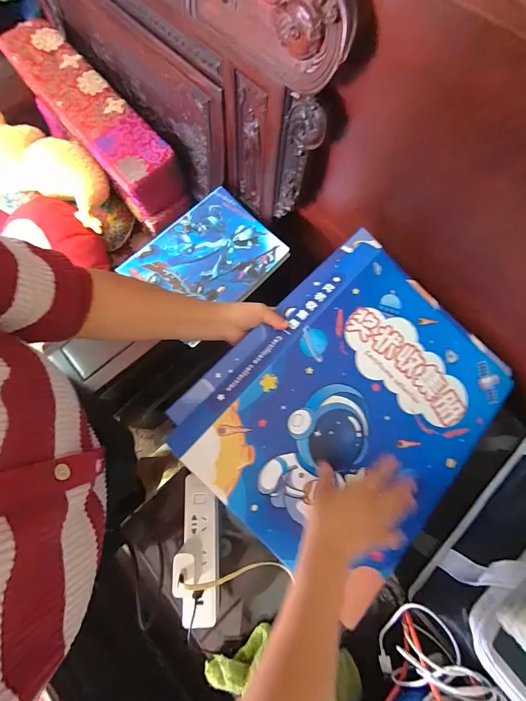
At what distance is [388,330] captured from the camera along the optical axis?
1.738 ft

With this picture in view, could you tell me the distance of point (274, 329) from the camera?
49.9 cm

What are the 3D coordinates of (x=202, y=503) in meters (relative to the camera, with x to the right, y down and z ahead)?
(-0.089, 0.222, 0.495)

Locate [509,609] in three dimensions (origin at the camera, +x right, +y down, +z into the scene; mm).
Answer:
(244, 255, 345)

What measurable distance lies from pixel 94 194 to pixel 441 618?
1.024 m

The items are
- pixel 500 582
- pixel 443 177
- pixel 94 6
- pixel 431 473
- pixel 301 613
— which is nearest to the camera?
pixel 301 613

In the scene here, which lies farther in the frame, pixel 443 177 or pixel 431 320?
pixel 431 320

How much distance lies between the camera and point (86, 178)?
79.8 cm

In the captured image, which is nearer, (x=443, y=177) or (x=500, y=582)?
(x=500, y=582)

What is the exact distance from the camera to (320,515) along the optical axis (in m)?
0.381

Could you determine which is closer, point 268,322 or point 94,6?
point 268,322

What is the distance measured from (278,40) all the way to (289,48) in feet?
0.067

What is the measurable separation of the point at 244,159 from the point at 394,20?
0.347 metres

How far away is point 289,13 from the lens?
1.185ft

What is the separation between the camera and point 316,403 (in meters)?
0.493

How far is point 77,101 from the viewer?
2.453ft

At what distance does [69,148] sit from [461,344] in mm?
1004

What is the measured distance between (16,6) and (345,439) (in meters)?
1.504

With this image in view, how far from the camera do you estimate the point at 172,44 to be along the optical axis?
0.560 meters

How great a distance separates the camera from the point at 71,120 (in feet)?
2.453

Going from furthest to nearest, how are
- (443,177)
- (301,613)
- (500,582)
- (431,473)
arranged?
(431,473) > (443,177) > (500,582) > (301,613)

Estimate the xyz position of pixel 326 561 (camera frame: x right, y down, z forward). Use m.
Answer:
(0.064, 0.212, 0.347)

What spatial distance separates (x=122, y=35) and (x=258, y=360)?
777mm
